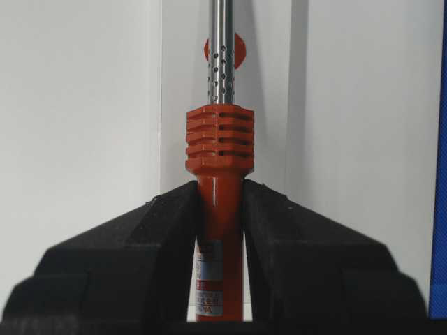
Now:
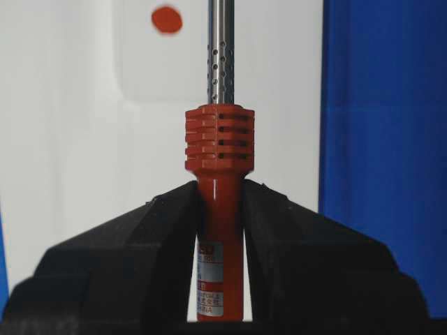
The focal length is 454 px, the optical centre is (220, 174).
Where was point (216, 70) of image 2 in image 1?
moved
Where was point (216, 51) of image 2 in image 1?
moved
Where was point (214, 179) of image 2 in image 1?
moved
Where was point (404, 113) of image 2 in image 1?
out of view
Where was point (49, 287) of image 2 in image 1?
on the gripper
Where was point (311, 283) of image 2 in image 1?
on the gripper
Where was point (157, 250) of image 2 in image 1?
on the gripper
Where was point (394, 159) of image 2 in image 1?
out of view
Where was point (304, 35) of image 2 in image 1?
[412, 198]
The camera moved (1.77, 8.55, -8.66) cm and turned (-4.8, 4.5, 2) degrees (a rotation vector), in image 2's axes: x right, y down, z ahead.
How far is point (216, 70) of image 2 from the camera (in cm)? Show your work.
In image 1: it moved, so can't triangulate
Depth ≈ 15.6 cm
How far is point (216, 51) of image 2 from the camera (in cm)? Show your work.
In image 1: it moved, so can't triangulate
Depth ≈ 15.6 cm
